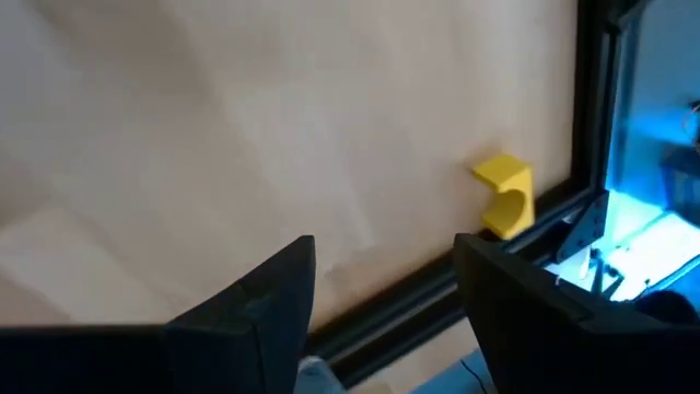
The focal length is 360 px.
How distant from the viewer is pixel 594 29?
0.25m

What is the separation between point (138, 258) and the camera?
0.21m

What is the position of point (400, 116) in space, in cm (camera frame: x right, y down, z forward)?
(3.4, -5.3, 23.5)

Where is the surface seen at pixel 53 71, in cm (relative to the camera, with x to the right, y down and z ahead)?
(-13.2, -5.6, 15.6)

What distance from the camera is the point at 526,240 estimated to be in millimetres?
328

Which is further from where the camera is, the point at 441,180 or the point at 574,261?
the point at 574,261

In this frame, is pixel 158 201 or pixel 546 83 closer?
pixel 158 201

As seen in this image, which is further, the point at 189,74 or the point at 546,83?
the point at 546,83

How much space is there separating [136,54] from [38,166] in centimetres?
7.3

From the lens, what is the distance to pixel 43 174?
0.17 meters

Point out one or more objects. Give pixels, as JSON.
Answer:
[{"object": "yellow arch", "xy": [503, 196]}]

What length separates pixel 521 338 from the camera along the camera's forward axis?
0.07 meters

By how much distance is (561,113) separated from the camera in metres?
0.29

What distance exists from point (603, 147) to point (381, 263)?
221mm

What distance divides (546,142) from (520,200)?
0.06m

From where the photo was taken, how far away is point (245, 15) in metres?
0.17

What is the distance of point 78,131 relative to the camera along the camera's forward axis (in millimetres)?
169

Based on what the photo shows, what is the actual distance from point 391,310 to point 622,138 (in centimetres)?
27.5
